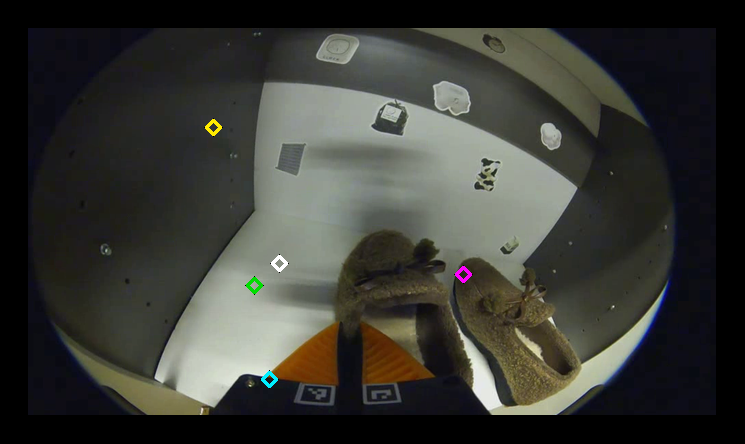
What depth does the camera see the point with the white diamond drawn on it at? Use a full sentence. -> In this image, the depth of the point with the white diamond drawn on it is roughly 20.6 cm.
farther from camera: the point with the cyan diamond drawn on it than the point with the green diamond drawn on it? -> no
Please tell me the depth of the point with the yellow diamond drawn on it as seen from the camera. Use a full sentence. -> The camera sees the point with the yellow diamond drawn on it at a depth of 12.2 cm.
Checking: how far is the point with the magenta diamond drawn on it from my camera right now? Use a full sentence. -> The point with the magenta diamond drawn on it lies at roughly 21.4 cm from the camera.
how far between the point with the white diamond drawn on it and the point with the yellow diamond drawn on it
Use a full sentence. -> The point with the white diamond drawn on it and the point with the yellow diamond drawn on it are 16.1 cm apart.
